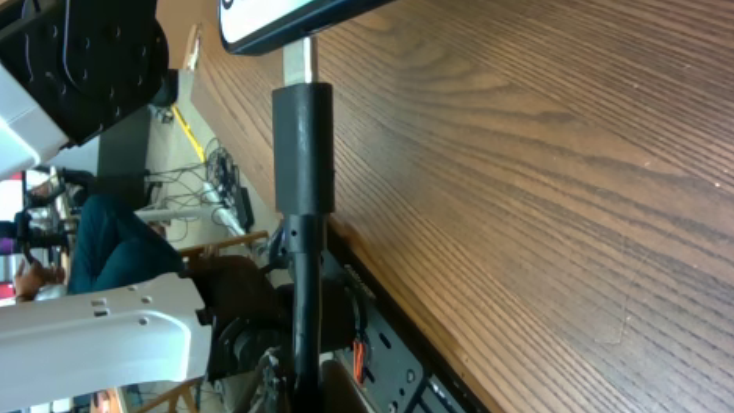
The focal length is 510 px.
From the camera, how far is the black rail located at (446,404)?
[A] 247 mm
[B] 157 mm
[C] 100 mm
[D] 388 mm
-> D
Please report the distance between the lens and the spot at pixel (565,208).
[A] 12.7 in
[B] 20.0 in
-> A
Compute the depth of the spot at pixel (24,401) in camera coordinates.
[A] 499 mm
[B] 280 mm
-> B
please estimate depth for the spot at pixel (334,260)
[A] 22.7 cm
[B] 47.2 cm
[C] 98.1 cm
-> B
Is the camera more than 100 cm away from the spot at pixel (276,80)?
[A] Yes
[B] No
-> B
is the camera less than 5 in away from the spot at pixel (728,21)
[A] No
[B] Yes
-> A
